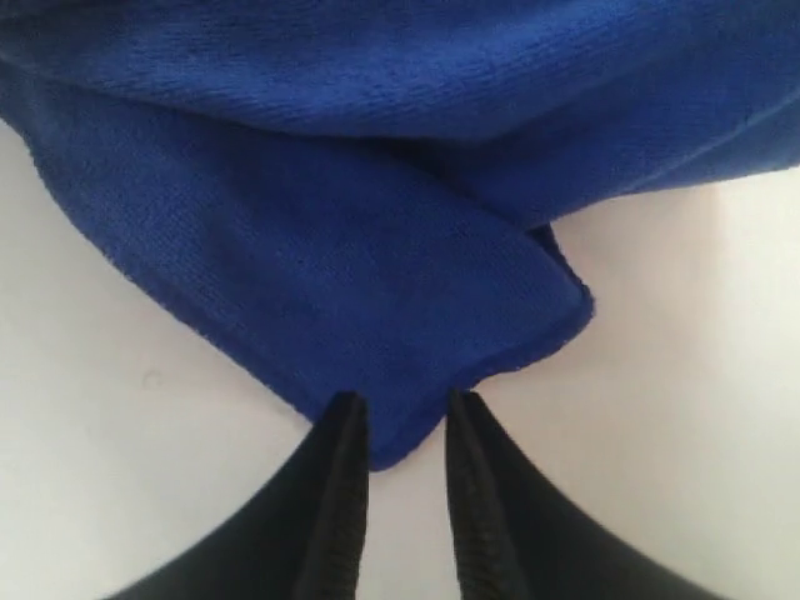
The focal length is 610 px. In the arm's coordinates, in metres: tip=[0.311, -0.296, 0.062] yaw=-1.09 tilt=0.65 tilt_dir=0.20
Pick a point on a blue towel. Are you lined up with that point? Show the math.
Blue towel: pixel (331, 180)
Spot straight below the gripper: (374, 436)
Gap right in the image ≈ -0.015 m
Gap up in the image ≈ 0.055 m
Image right, in the arm's axes = (cos(yaw), sin(yaw)) = (cos(-1.09), sin(-1.09)) = (0.462, -0.887)
Image up, in the arm's axes = (-sin(yaw), cos(yaw)) = (0.887, 0.462)
Move = gap right × image right + gap up × image up = -0.015 × (0.462, -0.887) + 0.055 × (0.887, 0.462) = (0.042, 0.039) m
Target = tip + move = (0.311, -0.296) + (0.042, 0.039) = (0.353, -0.257) m
Length of the move = √(0.042² + 0.039²) = 0.057 m
Lined up (within 0.02 m)? 0.057 ≥ 0.02, so no
